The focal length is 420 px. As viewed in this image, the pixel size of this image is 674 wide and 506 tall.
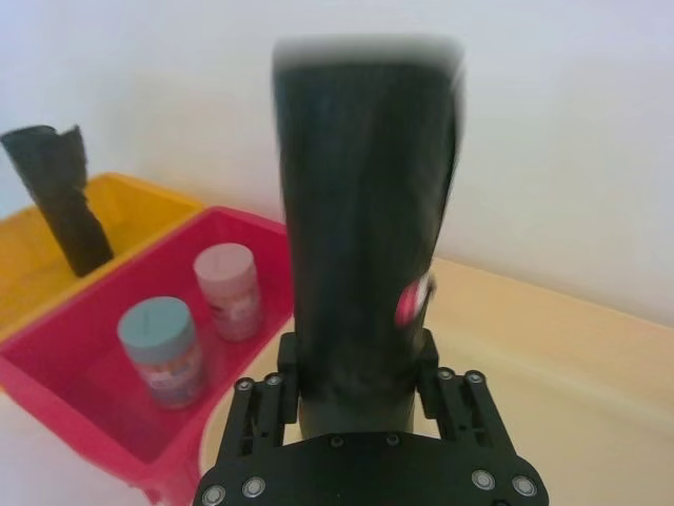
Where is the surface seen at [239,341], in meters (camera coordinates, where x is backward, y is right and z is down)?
(-0.380, -0.091, 0.081)

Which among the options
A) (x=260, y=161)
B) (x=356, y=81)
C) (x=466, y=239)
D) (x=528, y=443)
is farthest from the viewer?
(x=260, y=161)

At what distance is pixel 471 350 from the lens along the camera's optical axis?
380 mm

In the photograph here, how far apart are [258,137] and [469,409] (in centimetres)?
39.5

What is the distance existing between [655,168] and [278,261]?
32.6 cm

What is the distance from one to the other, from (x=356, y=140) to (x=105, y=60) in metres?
0.546

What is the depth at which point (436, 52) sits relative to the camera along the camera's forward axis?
1.006 ft

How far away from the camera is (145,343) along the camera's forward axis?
28.9 cm

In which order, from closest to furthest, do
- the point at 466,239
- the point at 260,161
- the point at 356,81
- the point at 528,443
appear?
the point at 356,81, the point at 528,443, the point at 466,239, the point at 260,161

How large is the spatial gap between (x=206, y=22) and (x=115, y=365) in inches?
13.50

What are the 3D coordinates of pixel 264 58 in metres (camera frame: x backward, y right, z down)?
(-0.400, -0.072, -0.189)

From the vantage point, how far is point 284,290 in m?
0.433

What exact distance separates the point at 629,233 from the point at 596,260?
3.3cm

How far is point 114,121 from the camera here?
0.570 meters

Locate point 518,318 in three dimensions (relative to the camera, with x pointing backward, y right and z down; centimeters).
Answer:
(-35.4, 15.4, 5.6)

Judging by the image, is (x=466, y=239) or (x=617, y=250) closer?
(x=617, y=250)

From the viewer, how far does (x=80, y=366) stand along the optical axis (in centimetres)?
35.6

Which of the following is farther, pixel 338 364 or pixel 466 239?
pixel 466 239

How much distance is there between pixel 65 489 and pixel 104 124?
0.477m

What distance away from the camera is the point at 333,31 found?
34.8 centimetres

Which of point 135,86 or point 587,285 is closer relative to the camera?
point 587,285

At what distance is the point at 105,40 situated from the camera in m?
0.488

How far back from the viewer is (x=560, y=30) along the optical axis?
0.262 m
